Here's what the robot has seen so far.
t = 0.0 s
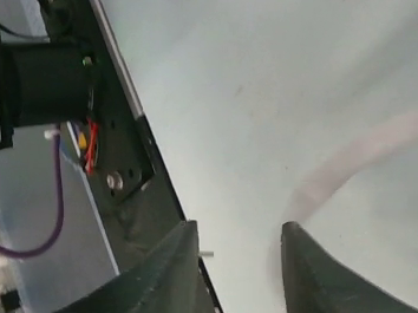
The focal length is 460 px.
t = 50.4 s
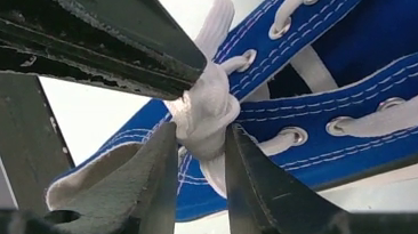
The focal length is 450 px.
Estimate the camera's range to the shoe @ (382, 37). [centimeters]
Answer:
13.5 cm
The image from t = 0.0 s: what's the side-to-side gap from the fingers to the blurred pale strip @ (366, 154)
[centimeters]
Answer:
right by 5.4 cm
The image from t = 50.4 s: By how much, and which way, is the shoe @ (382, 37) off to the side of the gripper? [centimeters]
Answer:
right by 5.5 cm
